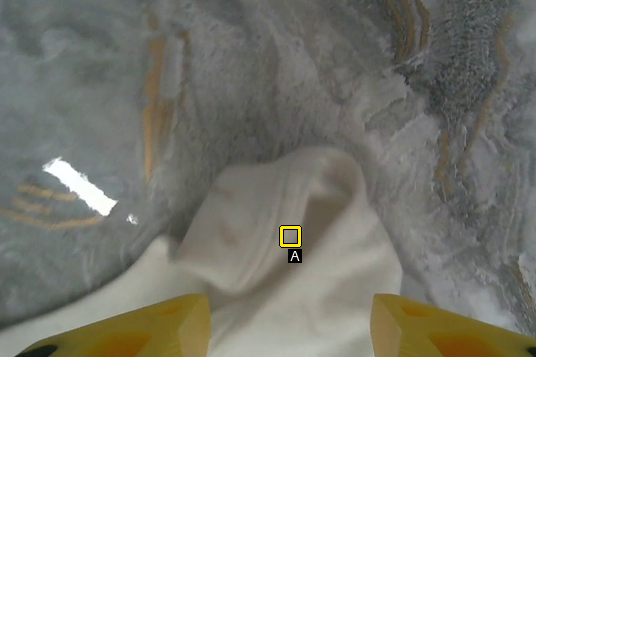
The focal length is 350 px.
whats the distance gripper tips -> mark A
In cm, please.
It's 2.7 cm.
